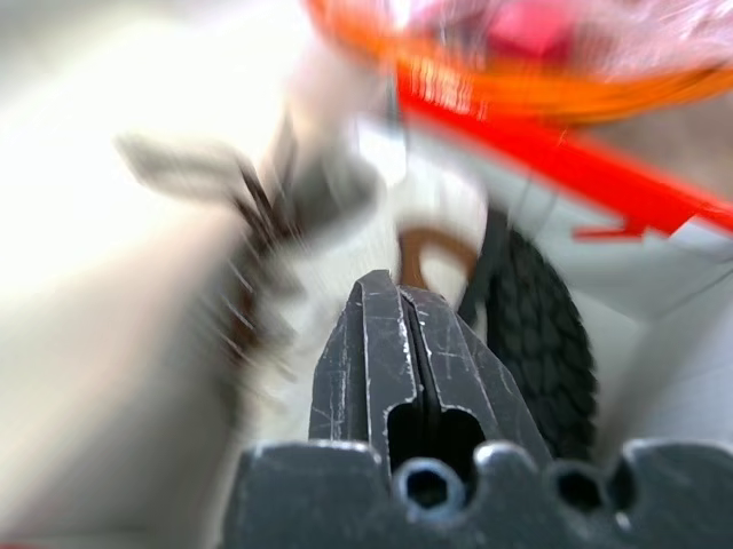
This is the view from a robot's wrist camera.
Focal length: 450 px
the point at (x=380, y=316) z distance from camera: 7.2 cm
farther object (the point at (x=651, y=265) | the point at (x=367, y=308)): the point at (x=651, y=265)
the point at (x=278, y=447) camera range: 4.8 cm
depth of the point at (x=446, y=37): 21.0 cm
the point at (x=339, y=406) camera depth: 6.2 cm
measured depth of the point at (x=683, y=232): 16.5 cm
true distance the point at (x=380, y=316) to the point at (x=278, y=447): 2.9 cm
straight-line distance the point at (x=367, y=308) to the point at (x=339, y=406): 1.7 cm
